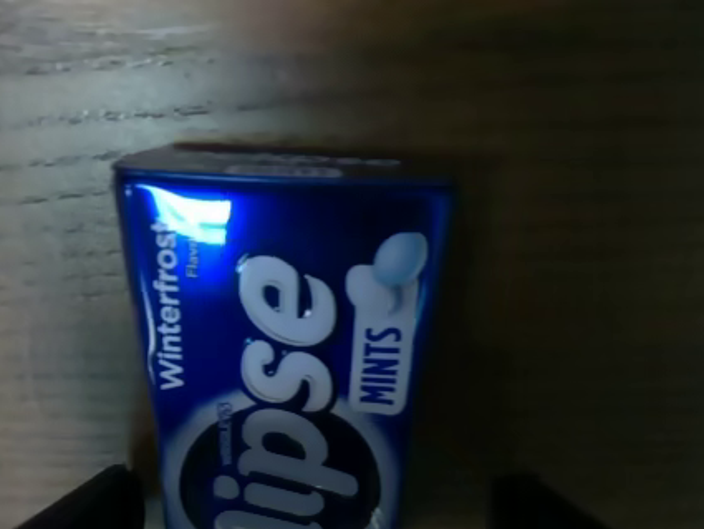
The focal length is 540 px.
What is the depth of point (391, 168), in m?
0.07
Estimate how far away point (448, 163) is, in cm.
7.6
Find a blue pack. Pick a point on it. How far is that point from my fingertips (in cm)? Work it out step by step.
Where the fingertips would meet: at (325, 470), depth ≈ 9.9 cm
Blue pack: at (284, 242), depth ≈ 6.0 cm
Ahead = object depth − fingertip depth = 6.0 − 9.9 = -3.9 cm
Right of the fingertips ≈ -0.5 cm
Down from the fingertips ≈ -3.7 cm
Distance = √(ahead² + right² + down²) = √((-3.9)² + (-0.5)² + (-3.7)²) = 5.4 cm
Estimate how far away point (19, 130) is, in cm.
7.5
